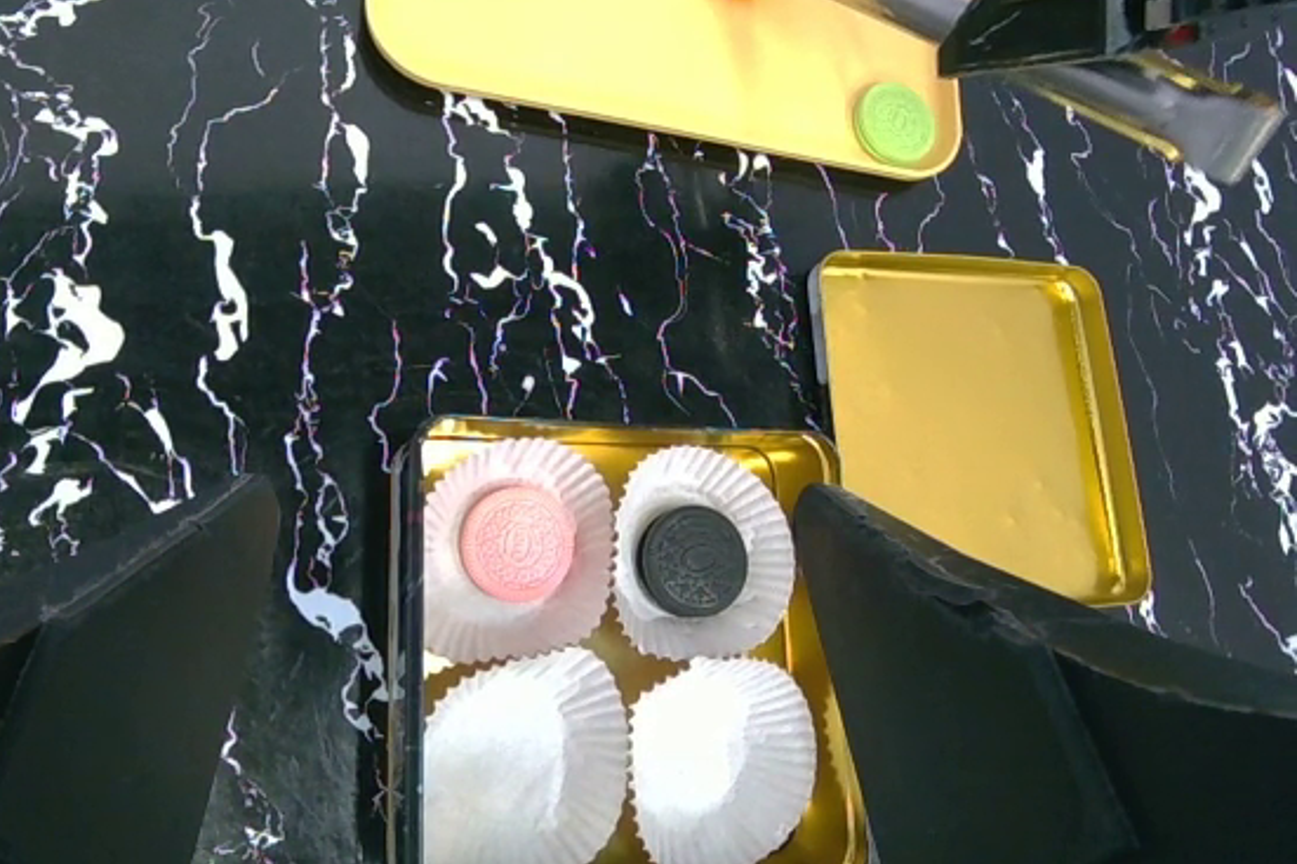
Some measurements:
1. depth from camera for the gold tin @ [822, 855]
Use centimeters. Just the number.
34.8
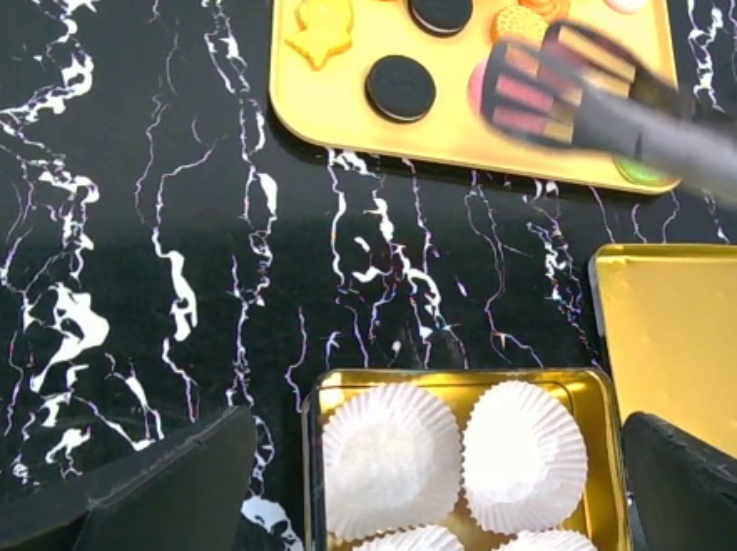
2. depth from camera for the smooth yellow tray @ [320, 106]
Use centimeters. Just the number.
41.5
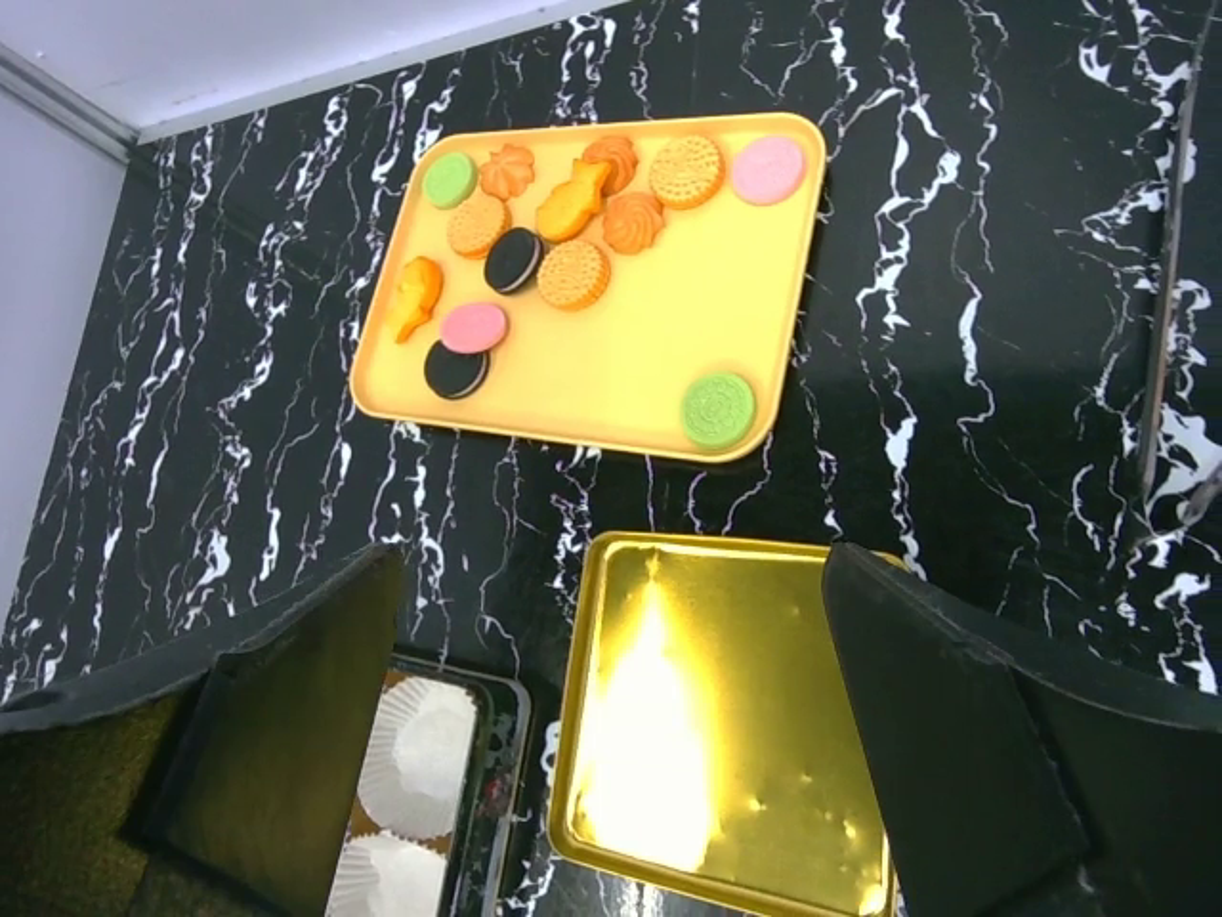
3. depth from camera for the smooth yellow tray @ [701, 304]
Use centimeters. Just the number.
44.9
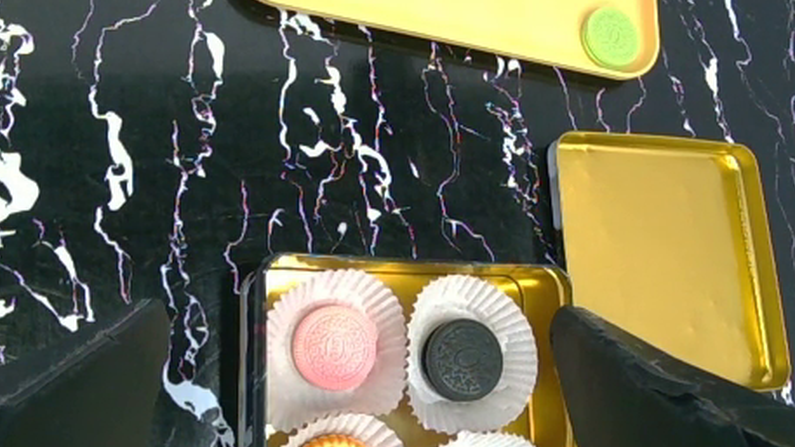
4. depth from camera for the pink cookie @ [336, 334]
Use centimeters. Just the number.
35.8
